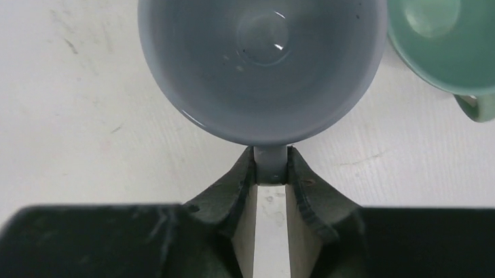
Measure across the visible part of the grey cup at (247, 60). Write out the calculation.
Physical size ≈ 8.5 cm
Edges: (146, 60), (379, 60)
Size in pixels = 379 − 146 = 233 px
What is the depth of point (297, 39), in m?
0.14
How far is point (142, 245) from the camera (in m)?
0.03
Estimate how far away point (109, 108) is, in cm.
22.5
